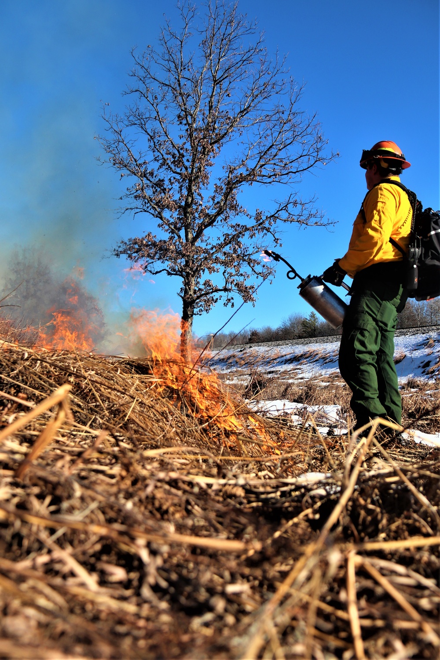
The orange hard hat and the green cargo pant: which is the larger item? the green cargo pant
Along whichever side is longest, how long is the drip torch (m)? No need to be exact. 0.7 m
Estimate depth: the green cargo pant. (Unit: m) No need to be exact. 2.8 m
what depth is the orange hard hat at
(Unit: m) No need to be exact. 3.1 m
